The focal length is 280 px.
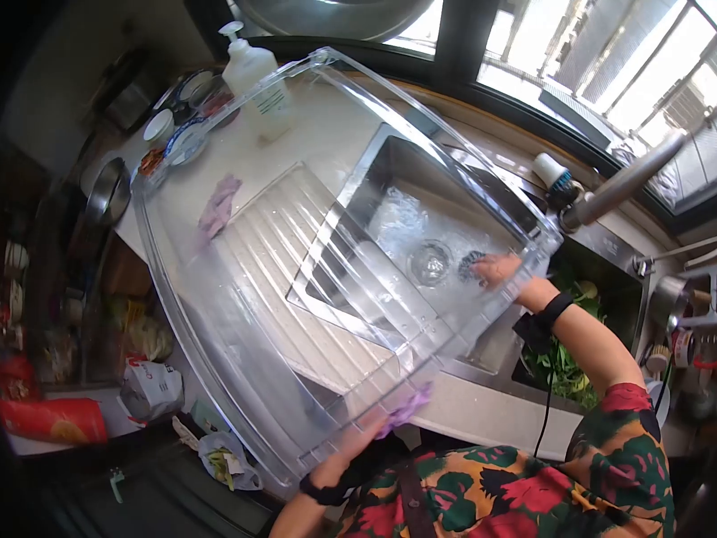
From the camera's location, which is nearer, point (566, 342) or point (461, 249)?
point (566, 342)

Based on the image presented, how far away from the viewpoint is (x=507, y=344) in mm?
443

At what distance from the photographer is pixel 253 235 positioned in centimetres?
50.4

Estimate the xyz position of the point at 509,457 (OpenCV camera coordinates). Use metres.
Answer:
(0.172, 0.230, 0.235)

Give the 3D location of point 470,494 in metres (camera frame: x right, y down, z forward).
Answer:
(0.106, 0.237, 0.196)

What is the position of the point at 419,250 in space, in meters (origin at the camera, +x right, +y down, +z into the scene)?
(0.135, -0.041, 0.605)

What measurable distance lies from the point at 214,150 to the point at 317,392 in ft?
1.922

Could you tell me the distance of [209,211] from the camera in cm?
52.4

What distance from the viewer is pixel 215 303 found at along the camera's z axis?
480mm

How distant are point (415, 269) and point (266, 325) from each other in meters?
0.330

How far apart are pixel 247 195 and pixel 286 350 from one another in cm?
31.7

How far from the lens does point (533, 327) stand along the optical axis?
0.340 metres

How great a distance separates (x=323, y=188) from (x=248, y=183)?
17.4 cm

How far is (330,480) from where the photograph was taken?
0.299m

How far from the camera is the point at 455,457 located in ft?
0.927

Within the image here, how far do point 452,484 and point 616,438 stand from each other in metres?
0.189

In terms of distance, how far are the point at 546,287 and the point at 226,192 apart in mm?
623

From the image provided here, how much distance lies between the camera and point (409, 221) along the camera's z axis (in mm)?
636

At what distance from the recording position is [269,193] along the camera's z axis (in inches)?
20.52
